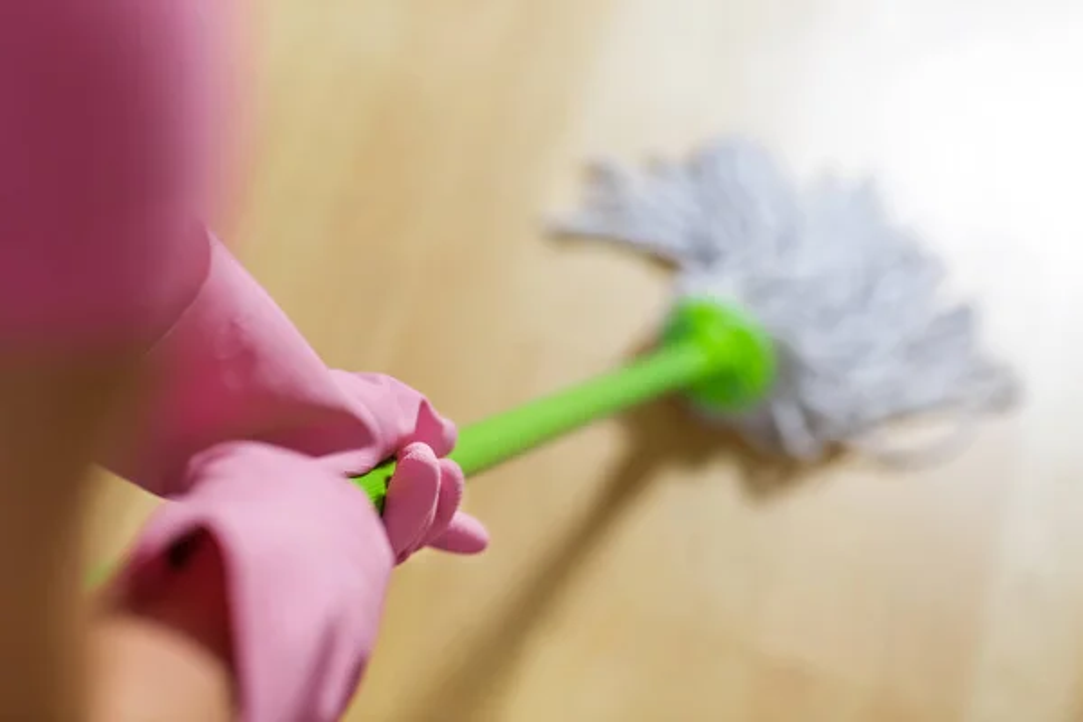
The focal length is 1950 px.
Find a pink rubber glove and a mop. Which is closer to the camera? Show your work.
Pink rubber glove: at (277, 399), depth ≈ 120.6 cm
Mop: at (769, 318), depth ≈ 198.3 cm
Depths: 120.6 < 198.3
Closer to the camera: pink rubber glove
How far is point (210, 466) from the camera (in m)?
1.17
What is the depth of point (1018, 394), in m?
2.03
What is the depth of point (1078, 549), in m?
1.95
